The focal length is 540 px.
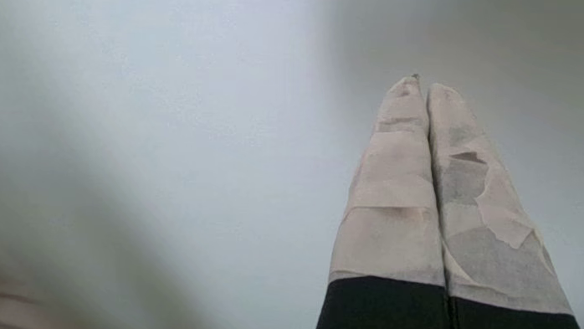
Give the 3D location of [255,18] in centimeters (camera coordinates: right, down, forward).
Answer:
(-1.6, -6.6, 24.5)

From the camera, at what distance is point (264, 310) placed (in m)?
0.49

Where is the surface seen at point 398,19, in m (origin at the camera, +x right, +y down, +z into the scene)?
(0.045, -0.061, 0.221)

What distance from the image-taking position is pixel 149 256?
0.48 meters

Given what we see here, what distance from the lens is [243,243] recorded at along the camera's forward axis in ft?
1.37

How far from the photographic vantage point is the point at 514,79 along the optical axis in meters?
0.22

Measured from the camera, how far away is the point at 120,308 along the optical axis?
0.57 metres

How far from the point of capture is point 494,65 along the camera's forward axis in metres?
0.22

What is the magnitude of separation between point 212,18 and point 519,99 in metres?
0.15

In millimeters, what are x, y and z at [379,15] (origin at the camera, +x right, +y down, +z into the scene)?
(37, -63, 222)

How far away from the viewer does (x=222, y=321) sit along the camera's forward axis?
53.6 centimetres

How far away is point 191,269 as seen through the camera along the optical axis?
0.47 meters

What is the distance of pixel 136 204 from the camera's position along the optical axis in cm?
41.7
